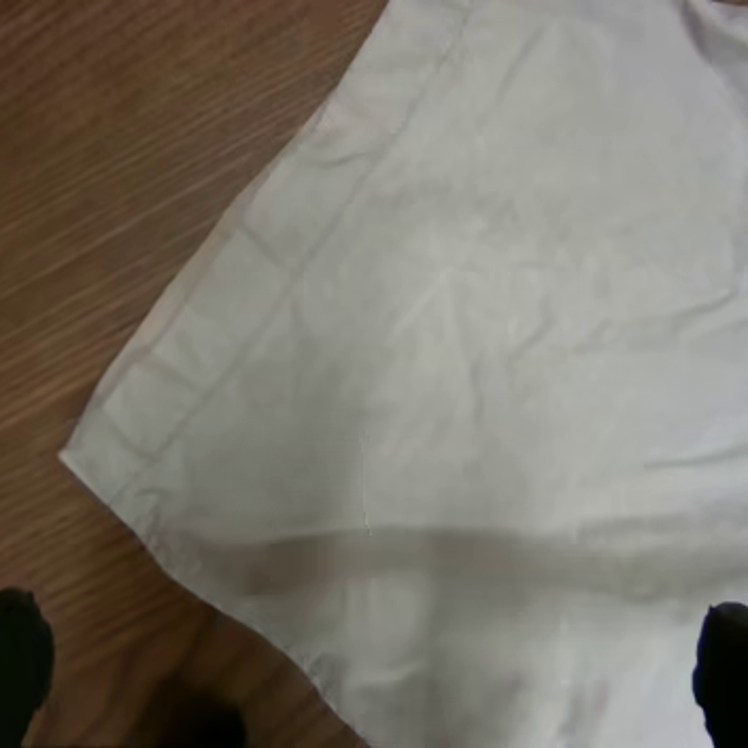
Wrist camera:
Question: Sideways adjustment for the cloth @ [581, 370] in millimeters?
Answer: Right 75 millimetres

Question: Along the approach axis only, how far from the fingertips to the cloth @ [581, 370] in millimeters?
Answer: Approx. 157 millimetres

